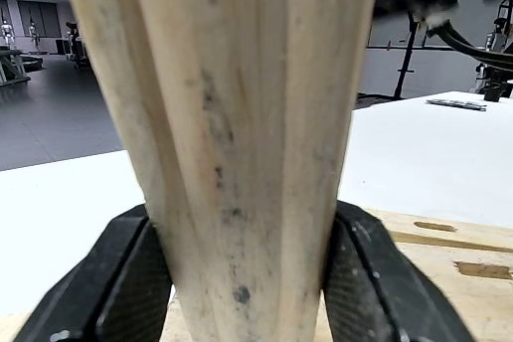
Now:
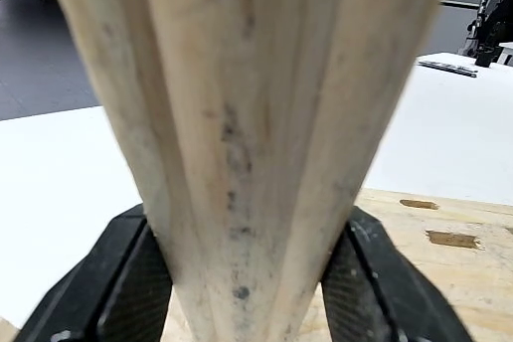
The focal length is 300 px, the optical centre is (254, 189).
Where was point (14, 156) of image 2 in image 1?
[60, 191]
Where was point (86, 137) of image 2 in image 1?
[122, 174]
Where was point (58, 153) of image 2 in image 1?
[98, 188]
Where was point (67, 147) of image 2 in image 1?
[105, 183]
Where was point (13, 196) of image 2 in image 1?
[60, 223]
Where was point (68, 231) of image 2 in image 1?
hidden
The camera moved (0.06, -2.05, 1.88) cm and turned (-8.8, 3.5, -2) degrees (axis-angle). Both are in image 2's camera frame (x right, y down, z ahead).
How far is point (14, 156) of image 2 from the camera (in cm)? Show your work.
Match in image 1: (60, 191)
Lens distortion: small
Corrected for the turn = (60, 191) rotated by (8.8, -3.5, 2) degrees = (31, 136)
Parallax in y = 136 - 156 = -20 px
Pixels from centre = 136 - 189 = -53 px
Depth = (focal length * move down - pixels from centre * move ahead) / parallax = (300 * (-2.05) - (-53) * 1.88) / (-20) = (-615 - (-99.64)) / (-20) = -515.36 / (-20) = 25.8 cm
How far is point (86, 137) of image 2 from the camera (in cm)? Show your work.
Match in image 1: (122, 174)
Lens distortion: small
Corrected for the turn = (122, 174) rotated by (8.8, -3.5, 2) degrees = (98, 121)
Parallax in y = 121 - 137 = -16 px
Pixels from centre = 121 - 189 = -68 px
Depth = (focal length * move down - pixels from centre * move ahead) / parallax = (300 * (-2.05) - (-68) * 1.88) / (-16) = (-615 - (-127.84)) / (-16) = -487.16 / (-16) = 30.4 cm
